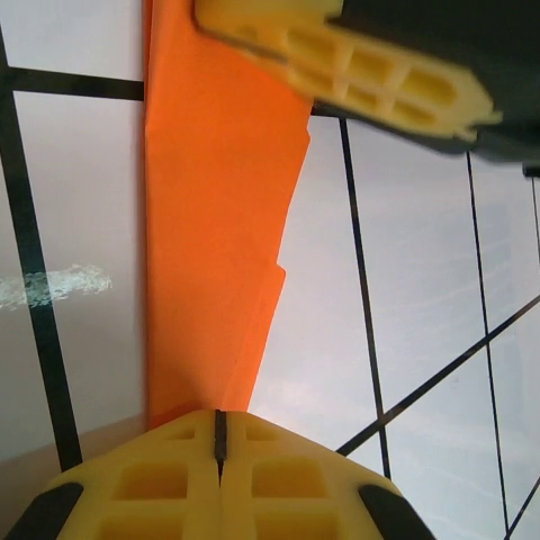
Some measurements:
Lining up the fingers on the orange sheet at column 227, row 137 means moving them 0.00 metres right and 0.05 metres up.
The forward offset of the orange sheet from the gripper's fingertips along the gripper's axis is 0.04 metres.
